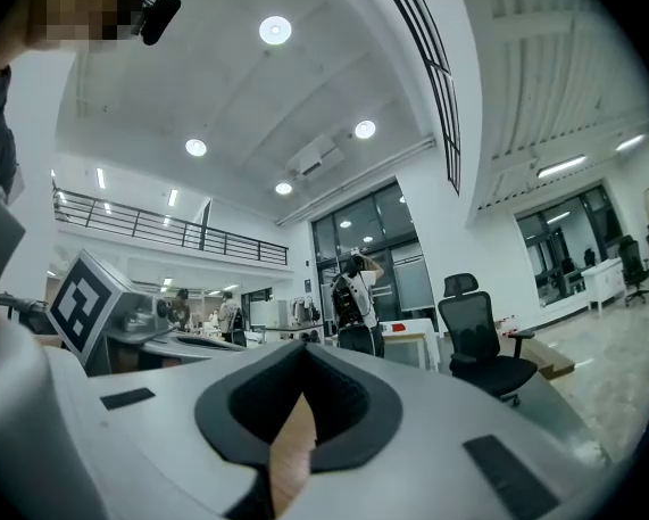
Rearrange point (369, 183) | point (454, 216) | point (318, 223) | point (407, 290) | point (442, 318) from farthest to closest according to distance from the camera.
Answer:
point (318, 223) > point (369, 183) > point (407, 290) > point (454, 216) > point (442, 318)

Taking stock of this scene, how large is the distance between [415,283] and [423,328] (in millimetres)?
2889

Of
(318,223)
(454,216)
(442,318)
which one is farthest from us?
(318,223)

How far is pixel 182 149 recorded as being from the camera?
3449mm

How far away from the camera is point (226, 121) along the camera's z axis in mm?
3210

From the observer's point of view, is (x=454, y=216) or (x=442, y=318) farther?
(x=454, y=216)

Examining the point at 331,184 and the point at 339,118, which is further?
the point at 331,184

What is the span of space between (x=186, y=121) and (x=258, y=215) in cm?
380.8

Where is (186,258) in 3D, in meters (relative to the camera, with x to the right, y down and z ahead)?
(-3.514, -0.019, 3.619)

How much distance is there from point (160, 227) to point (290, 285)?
4.659 metres

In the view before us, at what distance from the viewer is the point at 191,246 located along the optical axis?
403.4 cm

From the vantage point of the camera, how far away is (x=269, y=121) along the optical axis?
3.537 meters

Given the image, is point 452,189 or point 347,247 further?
point 347,247

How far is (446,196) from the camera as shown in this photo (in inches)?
140.63

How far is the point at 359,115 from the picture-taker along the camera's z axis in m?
3.649

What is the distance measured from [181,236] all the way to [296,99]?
472.2 centimetres

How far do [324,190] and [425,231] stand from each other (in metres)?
3.440

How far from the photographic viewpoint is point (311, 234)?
6.168 m

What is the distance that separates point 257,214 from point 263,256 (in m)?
1.597

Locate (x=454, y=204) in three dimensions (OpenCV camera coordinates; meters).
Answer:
(3.056, -1.280, 3.454)

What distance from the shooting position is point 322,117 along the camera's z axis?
3674 mm

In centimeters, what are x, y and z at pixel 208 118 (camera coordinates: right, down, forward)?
(-283.4, -357.3, 298.7)

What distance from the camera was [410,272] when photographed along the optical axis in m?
4.200
